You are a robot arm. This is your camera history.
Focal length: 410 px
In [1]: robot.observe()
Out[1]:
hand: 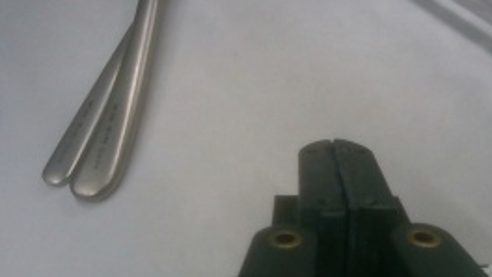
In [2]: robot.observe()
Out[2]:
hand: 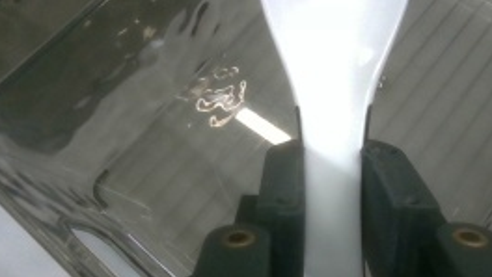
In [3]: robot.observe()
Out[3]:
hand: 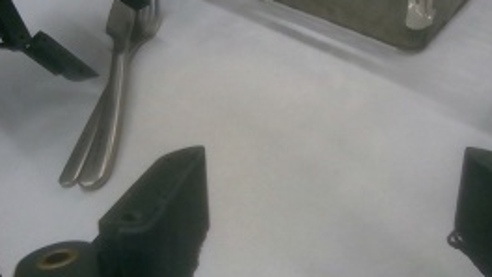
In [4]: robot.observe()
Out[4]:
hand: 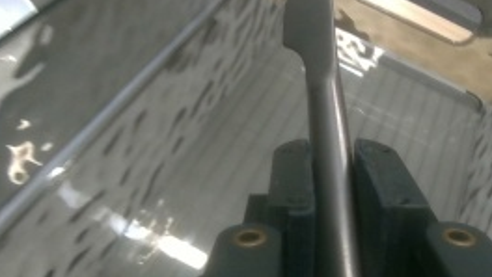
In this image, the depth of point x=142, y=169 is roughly 183 mm.
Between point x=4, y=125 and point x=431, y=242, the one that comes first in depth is point x=431, y=242.
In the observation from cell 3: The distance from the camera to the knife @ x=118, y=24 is 326 mm.
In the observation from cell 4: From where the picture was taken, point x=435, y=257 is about 61 mm away.
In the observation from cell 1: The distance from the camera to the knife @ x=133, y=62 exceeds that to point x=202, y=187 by 35 mm.
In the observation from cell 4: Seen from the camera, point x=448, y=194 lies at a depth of 225 mm.
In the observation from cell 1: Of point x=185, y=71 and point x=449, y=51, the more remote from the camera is point x=185, y=71.
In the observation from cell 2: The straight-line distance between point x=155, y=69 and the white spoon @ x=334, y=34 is 115 mm.
